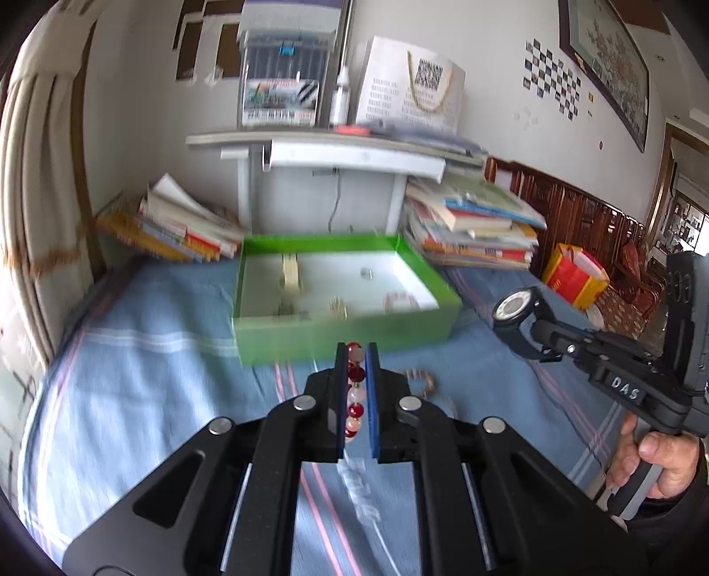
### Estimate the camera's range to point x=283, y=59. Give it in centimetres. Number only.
31.8

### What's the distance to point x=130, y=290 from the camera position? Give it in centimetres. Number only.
35.7

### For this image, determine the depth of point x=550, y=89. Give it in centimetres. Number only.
61.1

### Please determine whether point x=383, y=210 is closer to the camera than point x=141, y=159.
no

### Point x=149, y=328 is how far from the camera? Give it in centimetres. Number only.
30.4

